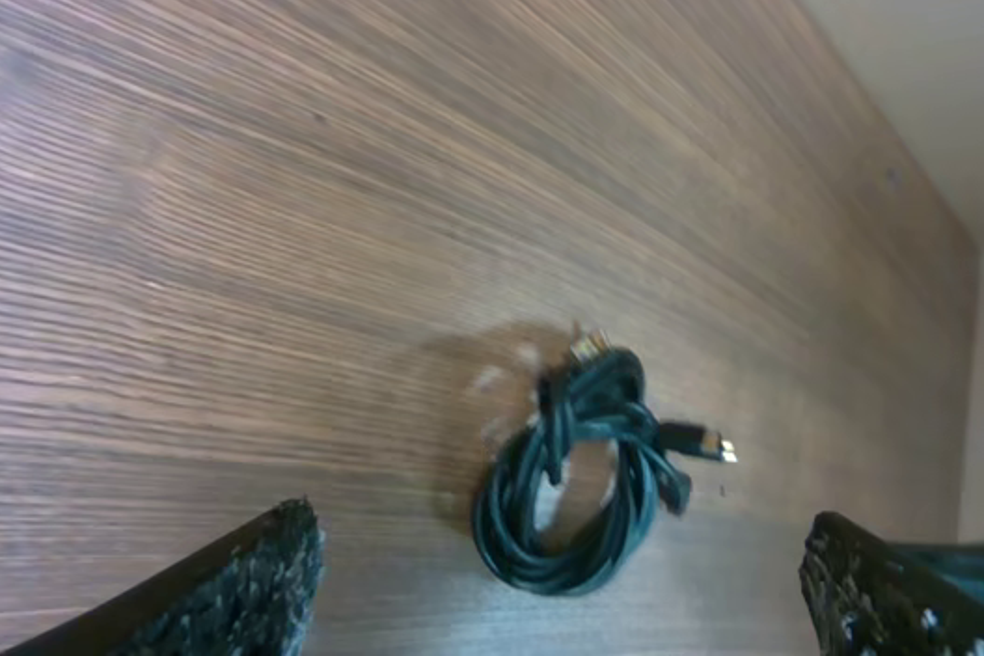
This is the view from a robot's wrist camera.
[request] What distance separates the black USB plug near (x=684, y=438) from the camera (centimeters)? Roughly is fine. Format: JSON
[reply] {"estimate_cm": 33}
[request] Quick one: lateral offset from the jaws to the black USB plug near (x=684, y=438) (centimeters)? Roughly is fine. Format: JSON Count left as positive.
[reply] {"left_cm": -6}
